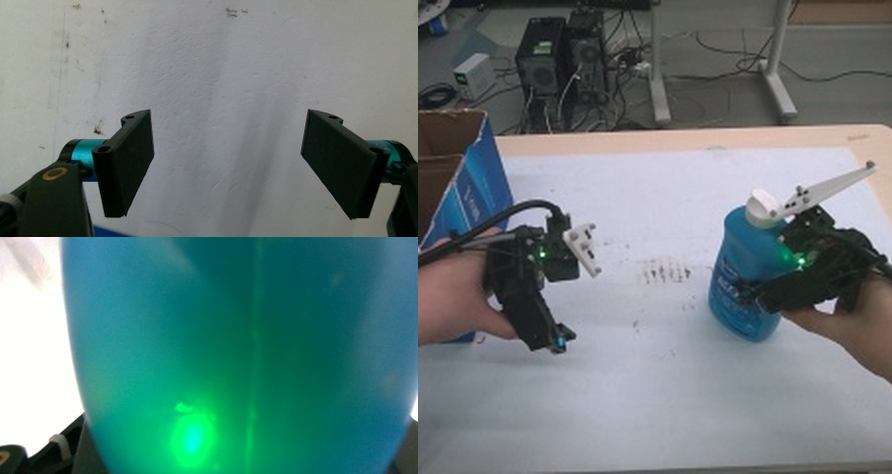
depth from camera for the point at (11, 412)
[centimetres] 18.5 cm
Please verify whether the lens is less than 10 cm from the point at (46, 363). (Y/N) N
How much further from the lens than the point at (56, 379) is the point at (44, 292), in centimetres? 3.9 cm
is the point at (31, 261) more distant from the lens than the point at (28, 401)
(Y/N) Y
